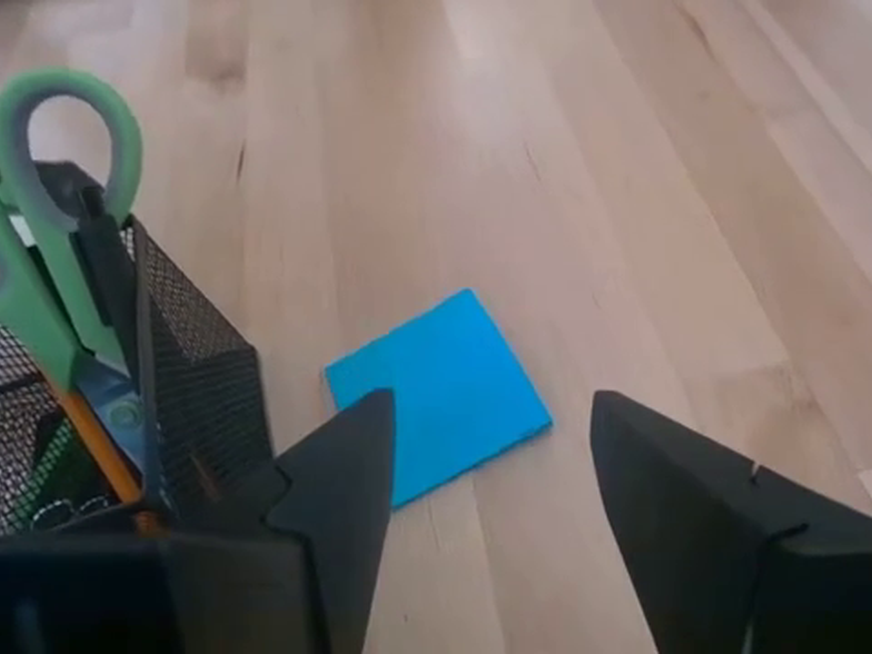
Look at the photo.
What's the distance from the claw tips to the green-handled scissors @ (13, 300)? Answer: Around 16.4 cm, I'd say.
